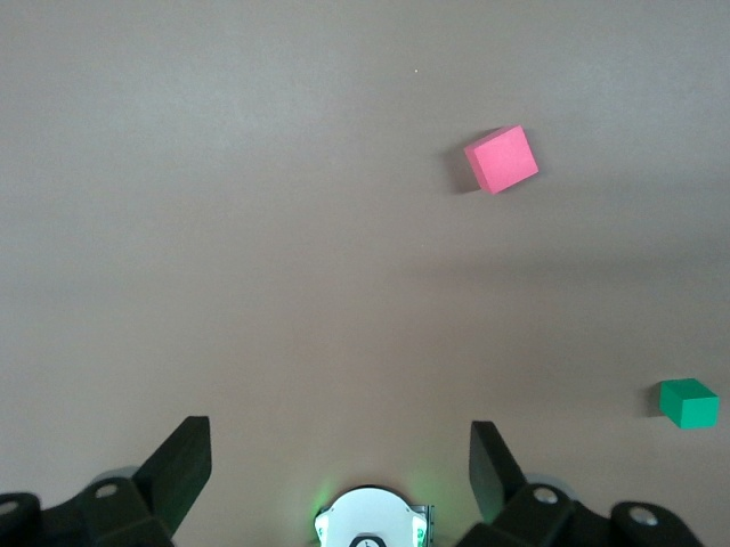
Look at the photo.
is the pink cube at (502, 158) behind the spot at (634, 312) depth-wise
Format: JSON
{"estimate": false}
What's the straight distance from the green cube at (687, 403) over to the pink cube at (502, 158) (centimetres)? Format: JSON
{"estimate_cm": 44.5}
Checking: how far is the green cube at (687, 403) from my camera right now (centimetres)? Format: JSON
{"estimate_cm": 61.9}
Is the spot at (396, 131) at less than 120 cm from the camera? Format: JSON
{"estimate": true}
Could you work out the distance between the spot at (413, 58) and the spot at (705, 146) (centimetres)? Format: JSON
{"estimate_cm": 38.8}
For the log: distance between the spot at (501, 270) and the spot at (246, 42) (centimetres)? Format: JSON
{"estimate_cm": 44.0}
